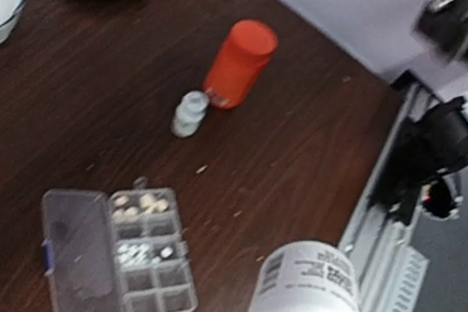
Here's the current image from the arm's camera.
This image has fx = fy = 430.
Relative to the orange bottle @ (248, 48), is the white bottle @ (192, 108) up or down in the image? Down
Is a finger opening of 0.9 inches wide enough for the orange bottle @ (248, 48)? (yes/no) No
